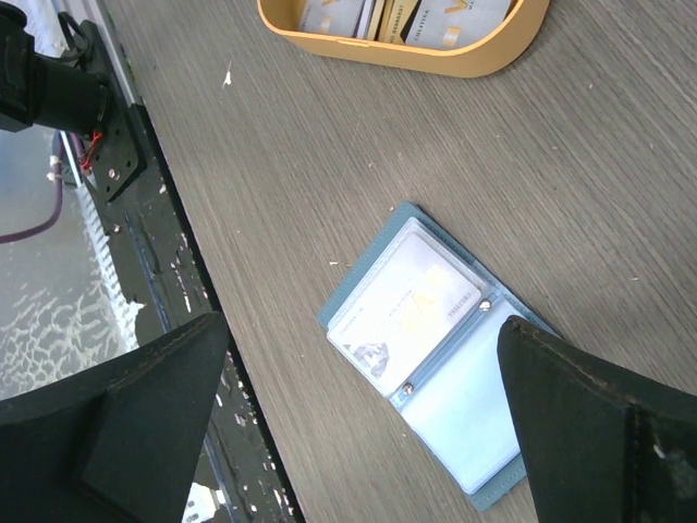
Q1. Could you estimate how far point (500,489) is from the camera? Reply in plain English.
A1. 25.4 centimeters or so.

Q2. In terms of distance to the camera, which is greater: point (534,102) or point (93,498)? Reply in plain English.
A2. Probably point (534,102).

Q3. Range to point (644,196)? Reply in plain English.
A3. 22.5 centimeters.

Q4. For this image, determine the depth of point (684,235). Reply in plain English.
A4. 21.5 centimeters.

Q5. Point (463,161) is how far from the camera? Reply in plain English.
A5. Its depth is about 27.9 centimeters.

